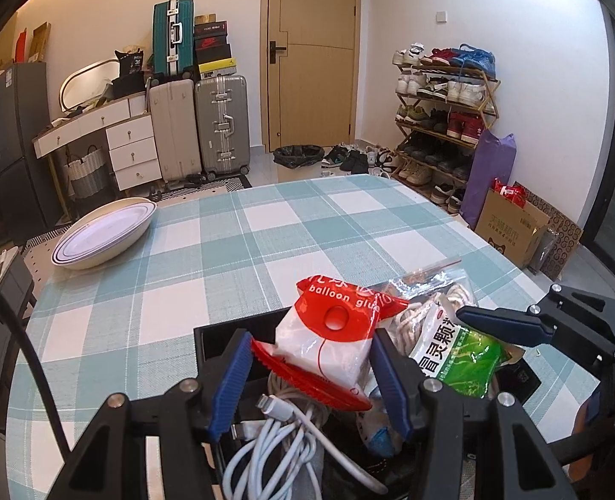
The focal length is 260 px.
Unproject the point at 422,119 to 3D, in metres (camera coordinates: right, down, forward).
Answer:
(0.731, -0.851, 1.417)

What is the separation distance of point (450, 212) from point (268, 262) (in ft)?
4.663

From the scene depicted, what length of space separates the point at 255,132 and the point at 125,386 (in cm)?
235.0

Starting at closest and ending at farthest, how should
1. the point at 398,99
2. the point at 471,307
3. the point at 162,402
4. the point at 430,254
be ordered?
1. the point at 162,402
2. the point at 471,307
3. the point at 430,254
4. the point at 398,99

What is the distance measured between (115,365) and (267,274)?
190 millimetres

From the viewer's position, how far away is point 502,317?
0.356 ft

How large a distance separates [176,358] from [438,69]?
1.728 m

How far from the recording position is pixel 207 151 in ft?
5.363

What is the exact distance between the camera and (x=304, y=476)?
0.291 ft

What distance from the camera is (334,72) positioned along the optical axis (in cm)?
205.1

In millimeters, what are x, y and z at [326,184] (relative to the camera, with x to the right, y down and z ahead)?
(38, -130, 507)

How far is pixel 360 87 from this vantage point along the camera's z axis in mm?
2194

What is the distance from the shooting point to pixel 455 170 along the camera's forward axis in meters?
1.287

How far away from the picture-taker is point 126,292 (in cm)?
25.4

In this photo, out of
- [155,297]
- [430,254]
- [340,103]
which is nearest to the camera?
[155,297]

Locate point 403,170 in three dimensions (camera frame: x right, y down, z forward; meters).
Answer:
(0.714, -0.604, 1.799)

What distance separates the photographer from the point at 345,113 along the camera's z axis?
234.8 cm

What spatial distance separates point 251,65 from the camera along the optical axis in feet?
5.823

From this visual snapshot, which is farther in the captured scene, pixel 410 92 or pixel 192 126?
pixel 192 126

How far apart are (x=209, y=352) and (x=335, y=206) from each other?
33.8 cm

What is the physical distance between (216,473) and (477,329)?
0.496 ft

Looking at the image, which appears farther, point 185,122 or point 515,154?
point 185,122

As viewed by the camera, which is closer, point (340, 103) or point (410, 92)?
point (410, 92)
